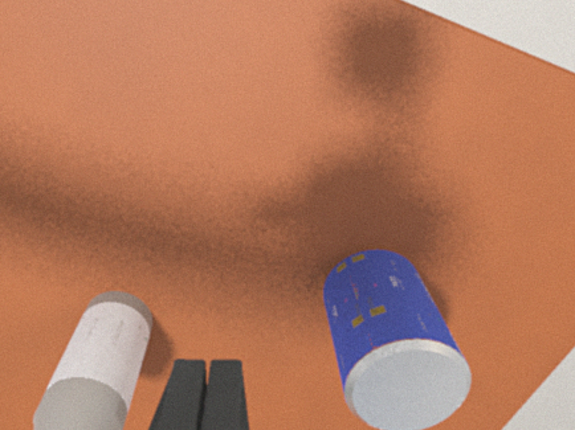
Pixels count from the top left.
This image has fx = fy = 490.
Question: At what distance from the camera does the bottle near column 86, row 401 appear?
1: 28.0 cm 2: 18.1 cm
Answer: 1: 28.0 cm

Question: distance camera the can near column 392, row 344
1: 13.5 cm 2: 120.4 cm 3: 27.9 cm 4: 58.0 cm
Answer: 3: 27.9 cm

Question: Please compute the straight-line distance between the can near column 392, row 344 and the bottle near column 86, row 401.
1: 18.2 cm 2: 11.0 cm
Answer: 1: 18.2 cm

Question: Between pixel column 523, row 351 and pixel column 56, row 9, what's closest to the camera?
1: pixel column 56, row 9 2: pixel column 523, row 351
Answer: 1: pixel column 56, row 9

